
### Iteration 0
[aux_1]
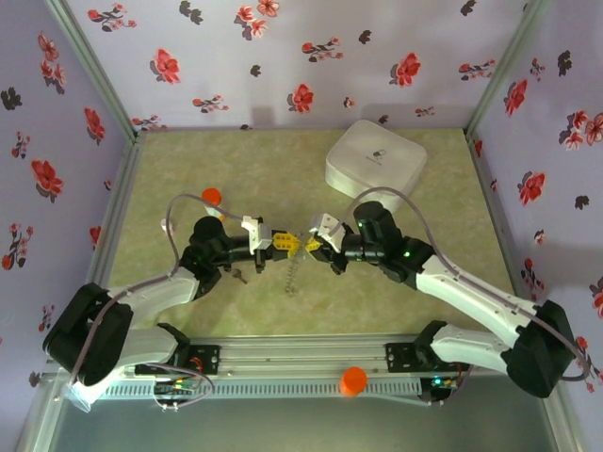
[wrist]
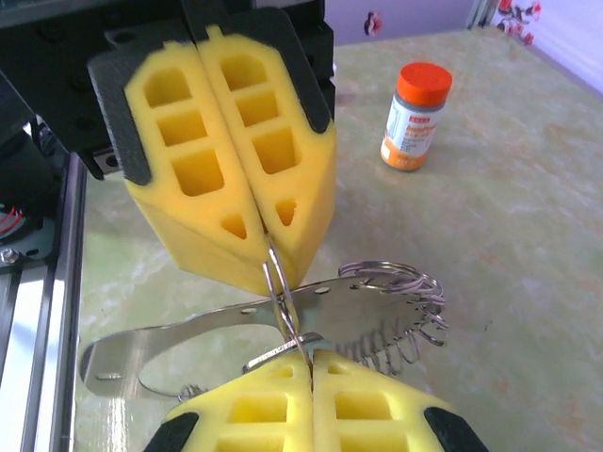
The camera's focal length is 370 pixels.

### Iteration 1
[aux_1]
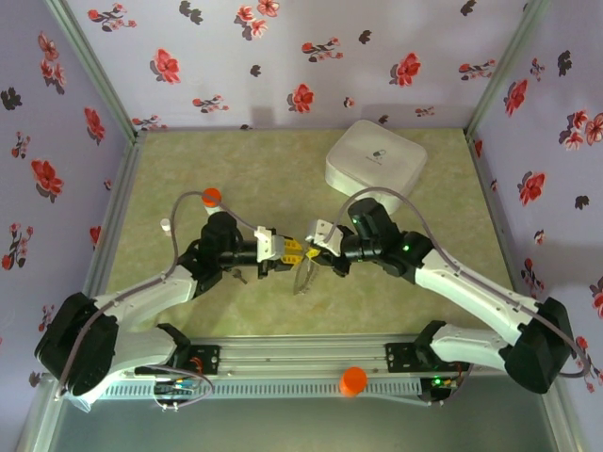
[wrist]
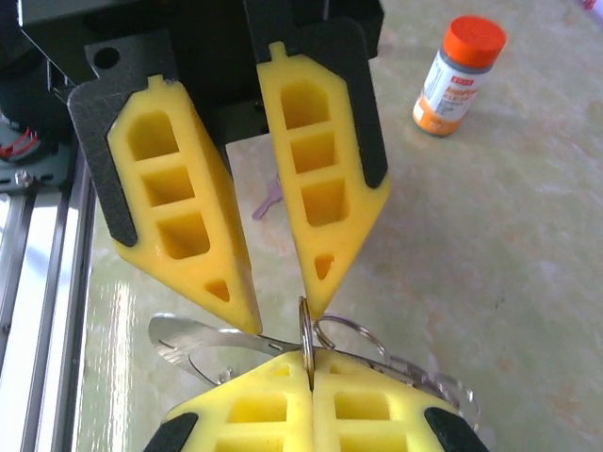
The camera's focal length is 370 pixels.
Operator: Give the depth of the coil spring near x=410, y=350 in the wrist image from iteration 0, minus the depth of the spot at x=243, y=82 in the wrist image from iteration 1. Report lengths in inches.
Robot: 7.1in
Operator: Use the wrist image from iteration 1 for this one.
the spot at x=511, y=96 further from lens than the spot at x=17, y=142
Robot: yes
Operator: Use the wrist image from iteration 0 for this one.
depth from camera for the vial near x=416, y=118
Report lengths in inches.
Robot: 14.5in
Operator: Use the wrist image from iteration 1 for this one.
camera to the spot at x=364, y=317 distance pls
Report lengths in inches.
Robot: 11.7in
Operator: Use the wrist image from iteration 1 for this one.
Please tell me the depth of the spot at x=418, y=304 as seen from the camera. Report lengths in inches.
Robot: 12.1in
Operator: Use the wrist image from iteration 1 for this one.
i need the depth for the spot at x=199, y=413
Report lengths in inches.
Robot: 2.5in
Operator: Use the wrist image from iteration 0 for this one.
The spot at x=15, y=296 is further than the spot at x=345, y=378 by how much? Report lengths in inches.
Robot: 9.7in
